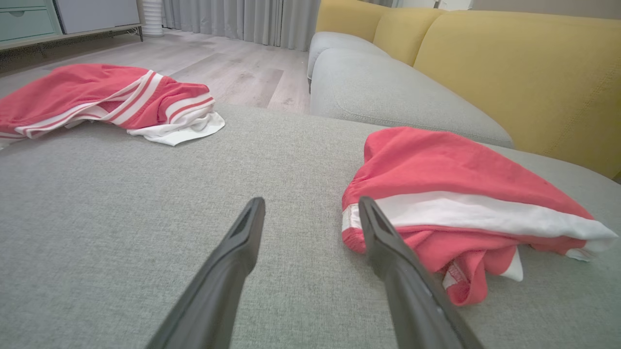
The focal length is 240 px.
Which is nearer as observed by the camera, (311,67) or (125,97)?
(125,97)

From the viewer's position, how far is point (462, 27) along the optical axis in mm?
1067

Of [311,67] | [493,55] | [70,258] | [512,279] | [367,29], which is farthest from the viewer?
[367,29]

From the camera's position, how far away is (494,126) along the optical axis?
26.77 inches

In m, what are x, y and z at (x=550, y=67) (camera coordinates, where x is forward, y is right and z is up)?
(0.632, 0.679, 0.335)

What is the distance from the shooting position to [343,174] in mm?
270

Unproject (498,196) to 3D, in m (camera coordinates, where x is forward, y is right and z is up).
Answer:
(0.184, 0.149, -0.009)

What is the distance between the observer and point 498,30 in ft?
2.791

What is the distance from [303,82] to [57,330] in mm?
2108

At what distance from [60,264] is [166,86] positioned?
0.731 feet

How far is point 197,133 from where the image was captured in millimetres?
296

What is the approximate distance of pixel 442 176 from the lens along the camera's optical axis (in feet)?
0.622

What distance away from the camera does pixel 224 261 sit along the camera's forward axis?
71mm

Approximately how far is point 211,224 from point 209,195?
1.36 inches

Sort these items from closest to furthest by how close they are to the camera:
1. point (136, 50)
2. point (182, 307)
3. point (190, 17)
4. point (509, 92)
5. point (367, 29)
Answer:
point (182, 307) < point (509, 92) < point (136, 50) < point (367, 29) < point (190, 17)

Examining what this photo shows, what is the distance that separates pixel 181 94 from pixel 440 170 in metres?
0.298

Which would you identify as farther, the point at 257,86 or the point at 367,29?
the point at 367,29

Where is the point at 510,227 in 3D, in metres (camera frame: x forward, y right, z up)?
(0.170, 0.147, -0.031)

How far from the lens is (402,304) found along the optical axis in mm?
67

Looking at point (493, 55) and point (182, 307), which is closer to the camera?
point (182, 307)

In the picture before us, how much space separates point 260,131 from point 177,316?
11.74 inches

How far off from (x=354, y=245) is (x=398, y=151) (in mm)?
93

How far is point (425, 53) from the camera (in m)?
1.373
